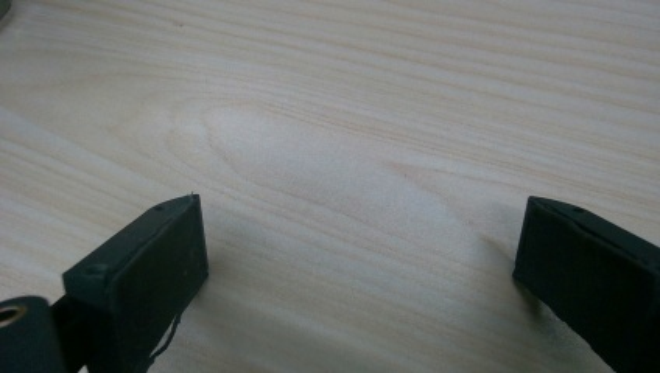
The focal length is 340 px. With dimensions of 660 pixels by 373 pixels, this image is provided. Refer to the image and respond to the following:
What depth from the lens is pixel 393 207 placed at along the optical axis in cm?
10.7

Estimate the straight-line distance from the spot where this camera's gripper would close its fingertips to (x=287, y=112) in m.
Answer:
0.044

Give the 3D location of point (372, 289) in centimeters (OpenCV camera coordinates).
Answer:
(1.2, 2.9, 9.5)

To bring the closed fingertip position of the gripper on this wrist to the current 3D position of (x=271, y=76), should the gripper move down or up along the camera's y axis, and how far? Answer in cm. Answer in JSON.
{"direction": "up", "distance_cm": 5.0}

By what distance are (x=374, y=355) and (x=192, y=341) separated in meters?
0.048

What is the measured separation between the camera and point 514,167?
114 mm

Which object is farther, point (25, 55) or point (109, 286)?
point (25, 55)

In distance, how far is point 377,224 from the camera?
0.343ft

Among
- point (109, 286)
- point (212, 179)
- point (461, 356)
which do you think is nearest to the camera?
point (109, 286)

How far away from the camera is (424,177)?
112 millimetres

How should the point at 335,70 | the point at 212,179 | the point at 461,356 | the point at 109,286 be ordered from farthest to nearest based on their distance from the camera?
the point at 335,70 > the point at 212,179 > the point at 461,356 > the point at 109,286

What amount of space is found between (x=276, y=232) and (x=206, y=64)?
7.9cm

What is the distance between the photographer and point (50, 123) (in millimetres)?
124

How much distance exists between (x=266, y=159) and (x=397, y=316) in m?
0.064

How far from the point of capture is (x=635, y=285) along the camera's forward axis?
0.058 m

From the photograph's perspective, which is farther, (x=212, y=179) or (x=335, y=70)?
(x=335, y=70)

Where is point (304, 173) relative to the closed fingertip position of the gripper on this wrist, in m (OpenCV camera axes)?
(-0.017, -0.011, 0.001)

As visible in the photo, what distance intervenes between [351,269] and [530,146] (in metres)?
0.077

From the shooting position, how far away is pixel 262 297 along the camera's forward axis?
9.5cm

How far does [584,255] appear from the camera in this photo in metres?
0.067

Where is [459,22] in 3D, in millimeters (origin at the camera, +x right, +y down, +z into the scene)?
(57, -72, 147)

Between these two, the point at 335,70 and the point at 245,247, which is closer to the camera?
the point at 245,247

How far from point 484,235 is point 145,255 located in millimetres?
91

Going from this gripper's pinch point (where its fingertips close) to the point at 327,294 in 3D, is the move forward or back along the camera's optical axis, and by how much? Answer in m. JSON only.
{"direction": "back", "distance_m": 0.017}

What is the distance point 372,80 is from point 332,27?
0.114 feet

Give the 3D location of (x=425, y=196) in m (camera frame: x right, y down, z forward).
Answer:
(0.031, 0.003, 0.109)

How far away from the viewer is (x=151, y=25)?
148mm
